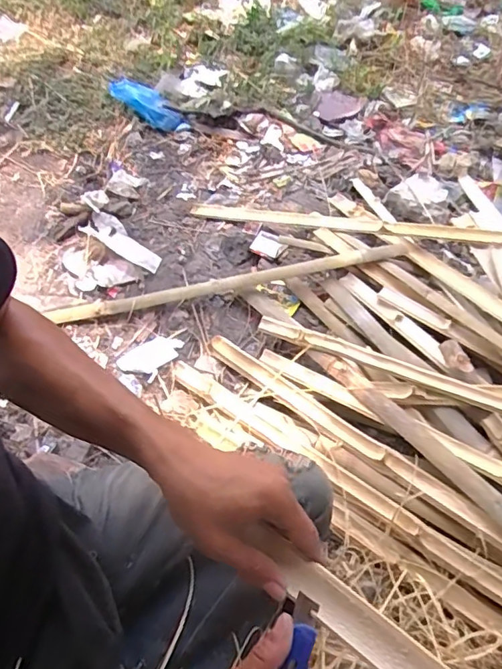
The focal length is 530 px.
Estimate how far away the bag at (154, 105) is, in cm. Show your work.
Edges: (115, 81), (180, 130)
True size ≈ 22.4 cm
Apparent size = √((180 - 115)² + (130 - 81)²) = 81 px
Depth = focal length × true size / apparent size = 530 × 22.4 / 81 = 146.6 cm
